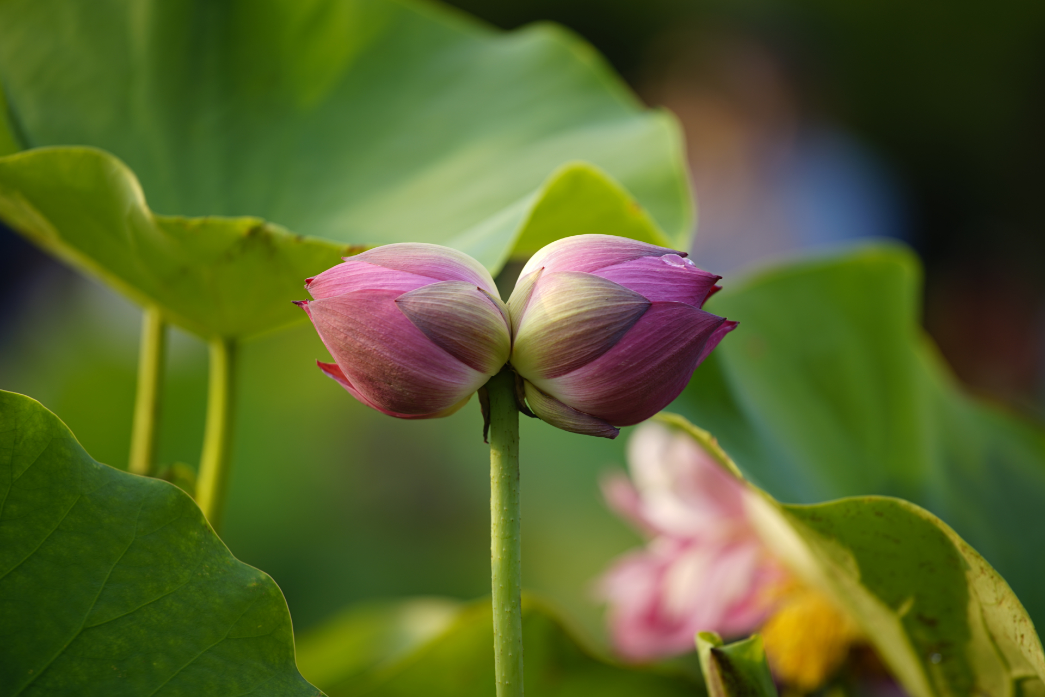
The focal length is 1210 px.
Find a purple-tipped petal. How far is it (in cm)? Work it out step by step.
Position in the image: (640, 367)
Endpoints: (573, 407), (719, 317)
Size in the image = sqrt((719 - 573)^2 + (407 - 317)^2) = 172 px
Real size ≈ 6.4 cm
Distance from the camera = focal length * real size / size in the image = 1210 * 6.4 / 172 = 45.0 cm
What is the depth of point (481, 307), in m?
0.445
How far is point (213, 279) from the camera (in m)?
0.622
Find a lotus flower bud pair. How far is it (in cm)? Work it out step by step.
Position in the image: (547, 329)
Endpoints: (312, 320), (729, 329)
Size in the image = sqrt((729 - 312)^2 + (329 - 320)^2) = 417 px
Real size ≈ 15.4 cm
Distance from the camera = focal length * real size / size in the image = 1210 * 15.4 / 417 = 44.7 cm
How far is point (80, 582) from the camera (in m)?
0.484
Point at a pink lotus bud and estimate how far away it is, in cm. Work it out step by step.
Position in the image: (608, 331)
Endpoints: (518, 373), (719, 277)
Size in the image = sqrt((719 - 518)^2 + (373 - 277)^2) = 223 px
Real size ≈ 8.3 cm
Distance from the camera = focal length * real size / size in the image = 1210 * 8.3 / 223 = 45.0 cm
